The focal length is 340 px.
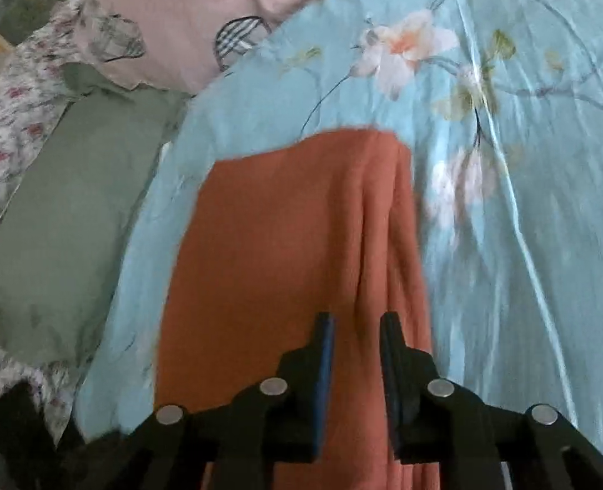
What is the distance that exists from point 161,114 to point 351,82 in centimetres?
48.4

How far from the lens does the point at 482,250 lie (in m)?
0.164

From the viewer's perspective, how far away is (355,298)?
15.2 cm

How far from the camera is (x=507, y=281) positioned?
145 millimetres

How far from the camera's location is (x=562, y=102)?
0.147m

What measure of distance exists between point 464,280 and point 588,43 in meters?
0.181

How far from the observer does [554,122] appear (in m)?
0.149

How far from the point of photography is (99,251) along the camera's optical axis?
21.51 inches

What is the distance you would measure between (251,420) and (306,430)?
13 mm

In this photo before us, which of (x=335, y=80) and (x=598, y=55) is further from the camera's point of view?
(x=335, y=80)

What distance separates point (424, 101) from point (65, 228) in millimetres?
611

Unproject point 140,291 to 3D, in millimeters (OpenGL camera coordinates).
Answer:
(-240, -67, -463)

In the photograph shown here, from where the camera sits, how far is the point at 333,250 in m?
0.172

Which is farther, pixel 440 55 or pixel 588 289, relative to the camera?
pixel 440 55

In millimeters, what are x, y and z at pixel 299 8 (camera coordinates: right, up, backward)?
(-16, 327, -395)

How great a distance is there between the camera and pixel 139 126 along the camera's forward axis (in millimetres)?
602

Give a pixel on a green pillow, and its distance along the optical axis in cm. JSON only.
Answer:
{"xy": [69, 224], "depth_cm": 52.5}

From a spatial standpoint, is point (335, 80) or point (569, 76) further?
point (335, 80)
